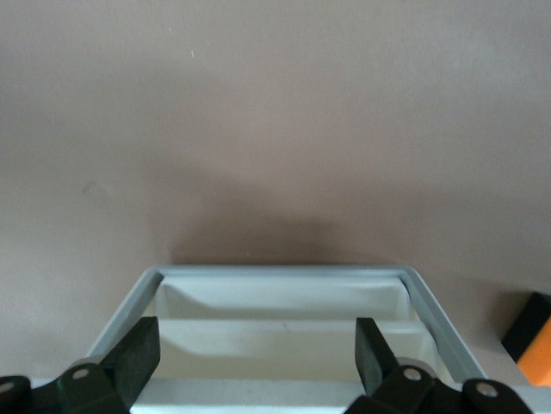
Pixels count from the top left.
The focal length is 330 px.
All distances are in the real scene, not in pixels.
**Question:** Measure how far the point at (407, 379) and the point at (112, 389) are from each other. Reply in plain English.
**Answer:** Roughly 8.7 cm.

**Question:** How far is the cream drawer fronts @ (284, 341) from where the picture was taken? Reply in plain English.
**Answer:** It's roughly 28.4 cm from the lens.

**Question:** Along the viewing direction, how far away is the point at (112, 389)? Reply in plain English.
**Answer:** Around 9.2 cm.

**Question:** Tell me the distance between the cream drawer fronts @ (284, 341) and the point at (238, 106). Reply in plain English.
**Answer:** approx 21.1 cm

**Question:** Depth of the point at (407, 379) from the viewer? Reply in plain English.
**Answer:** It's 10.3 cm away.

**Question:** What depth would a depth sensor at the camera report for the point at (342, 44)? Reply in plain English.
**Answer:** About 27.9 cm.

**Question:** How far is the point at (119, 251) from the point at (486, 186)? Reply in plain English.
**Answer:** Straight line: 38.6 cm.

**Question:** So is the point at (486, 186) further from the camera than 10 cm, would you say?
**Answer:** Yes.

